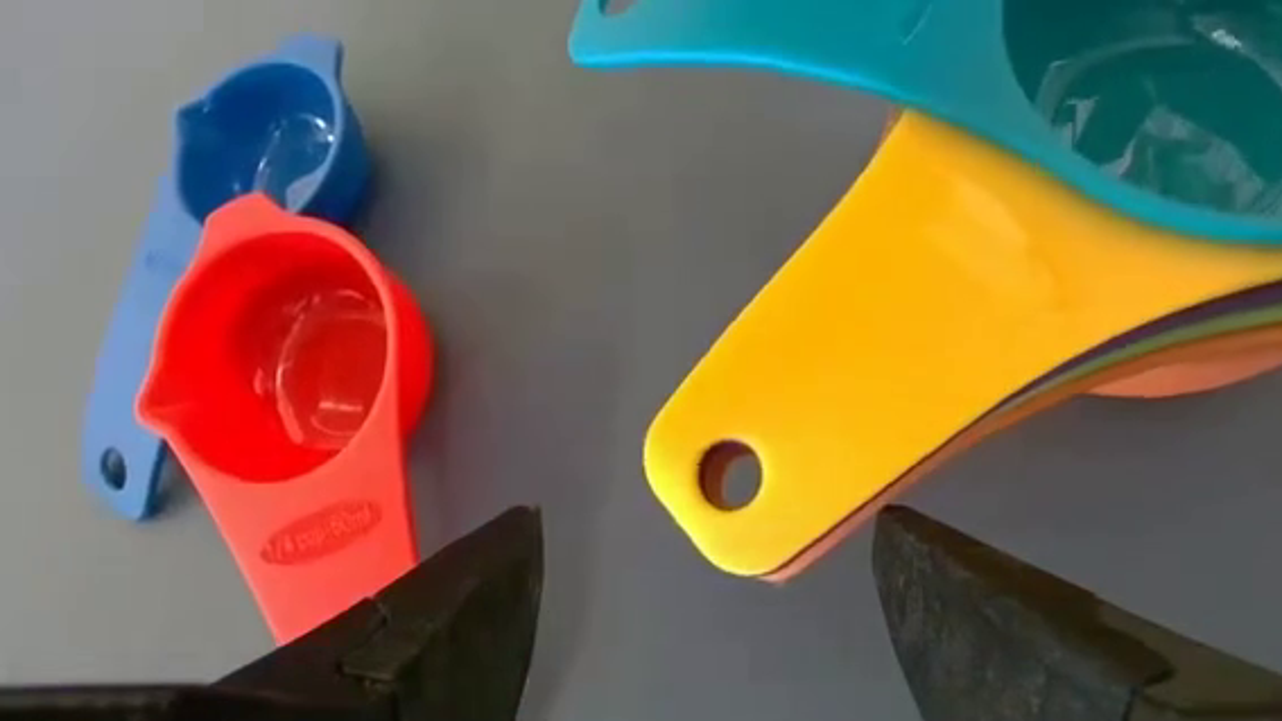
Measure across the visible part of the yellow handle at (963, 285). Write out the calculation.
Physical size ≈ 3.7 cm
Edge pixels: (887, 142), (1019, 390)
Size in pixels = √((1019 − 887)² + (390 − 142)²) = 281 px
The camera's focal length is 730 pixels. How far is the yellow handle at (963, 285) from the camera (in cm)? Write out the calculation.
Distance = focal length × physical size / size in pixels = 730 × 3.7 / 281 = 9.6 cm
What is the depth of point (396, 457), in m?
0.147
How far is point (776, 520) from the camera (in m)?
0.099
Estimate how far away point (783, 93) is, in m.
0.172
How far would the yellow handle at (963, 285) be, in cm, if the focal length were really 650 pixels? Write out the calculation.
Distance = focal length × physical size / size in pixels = 650 × 3.7 / 281 = 8.6 cm
